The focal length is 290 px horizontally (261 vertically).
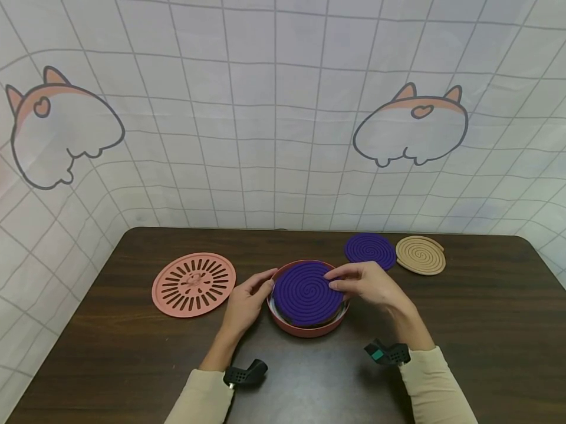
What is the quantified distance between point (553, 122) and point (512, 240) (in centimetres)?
37.0

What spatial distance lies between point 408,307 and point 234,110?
0.449m

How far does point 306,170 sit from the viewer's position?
593 mm

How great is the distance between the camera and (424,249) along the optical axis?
26.49 inches

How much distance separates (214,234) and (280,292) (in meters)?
0.283

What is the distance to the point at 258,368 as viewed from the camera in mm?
457

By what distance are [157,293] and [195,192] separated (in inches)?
9.49

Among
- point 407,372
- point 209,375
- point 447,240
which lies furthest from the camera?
point 447,240

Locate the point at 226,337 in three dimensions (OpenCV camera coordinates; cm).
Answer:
(-8.9, 22.3, 48.0)

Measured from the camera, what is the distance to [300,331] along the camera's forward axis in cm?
52.4

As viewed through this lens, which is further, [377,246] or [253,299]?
[377,246]

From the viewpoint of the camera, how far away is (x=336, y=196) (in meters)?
0.644

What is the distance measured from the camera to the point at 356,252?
0.675 meters

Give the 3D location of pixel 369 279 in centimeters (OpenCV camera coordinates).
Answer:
(14.2, 12.1, 46.5)

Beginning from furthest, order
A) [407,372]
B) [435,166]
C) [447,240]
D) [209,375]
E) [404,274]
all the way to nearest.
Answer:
1. [447,240]
2. [404,274]
3. [435,166]
4. [209,375]
5. [407,372]

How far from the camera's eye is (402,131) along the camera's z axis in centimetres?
50.5

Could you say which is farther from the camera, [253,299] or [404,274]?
[404,274]

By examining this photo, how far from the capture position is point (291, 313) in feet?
1.686

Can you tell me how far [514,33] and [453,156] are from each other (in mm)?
228

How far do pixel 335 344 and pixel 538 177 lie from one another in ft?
1.837

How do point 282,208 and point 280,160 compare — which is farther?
point 282,208

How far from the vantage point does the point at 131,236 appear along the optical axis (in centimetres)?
73.9

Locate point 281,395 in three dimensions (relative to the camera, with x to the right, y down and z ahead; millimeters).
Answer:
(-1, 325, 470)
